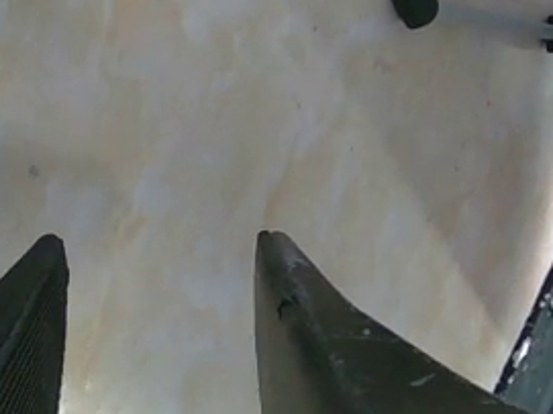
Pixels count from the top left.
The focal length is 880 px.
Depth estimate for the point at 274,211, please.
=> 21.6 centimeters.
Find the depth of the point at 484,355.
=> 34.2 centimeters.
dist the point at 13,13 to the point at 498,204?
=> 21.6 centimeters.
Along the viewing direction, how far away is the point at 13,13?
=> 14.2 centimeters.
